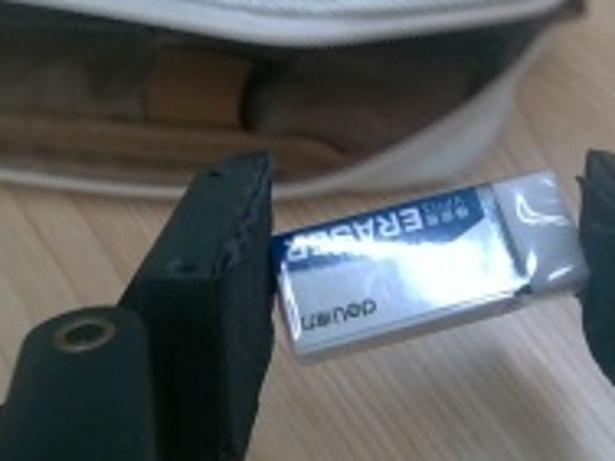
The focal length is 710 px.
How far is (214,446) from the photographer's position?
78 millimetres

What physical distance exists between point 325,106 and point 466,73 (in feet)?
0.107

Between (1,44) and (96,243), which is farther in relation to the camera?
(1,44)

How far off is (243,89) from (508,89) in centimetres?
6.1

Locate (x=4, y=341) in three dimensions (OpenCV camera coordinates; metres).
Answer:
(-0.067, 0.024, 0.166)

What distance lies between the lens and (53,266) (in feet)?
0.566

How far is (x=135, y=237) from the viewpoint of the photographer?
17.2 centimetres

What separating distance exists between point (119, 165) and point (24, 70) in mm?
46

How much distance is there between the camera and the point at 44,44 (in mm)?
193

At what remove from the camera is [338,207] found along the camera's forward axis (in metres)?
0.165

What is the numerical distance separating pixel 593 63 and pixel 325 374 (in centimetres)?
10.0

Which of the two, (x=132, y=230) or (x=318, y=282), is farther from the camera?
(x=132, y=230)

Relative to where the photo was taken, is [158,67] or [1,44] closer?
[158,67]

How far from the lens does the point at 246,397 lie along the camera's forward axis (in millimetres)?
84

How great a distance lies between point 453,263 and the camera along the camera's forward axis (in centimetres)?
8.7

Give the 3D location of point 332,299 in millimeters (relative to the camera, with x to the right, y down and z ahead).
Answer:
(3, 8, 89)

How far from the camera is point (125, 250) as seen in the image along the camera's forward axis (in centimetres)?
17.1

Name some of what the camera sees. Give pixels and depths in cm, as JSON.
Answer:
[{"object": "white eraser", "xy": [417, 263], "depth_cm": 8.8}]
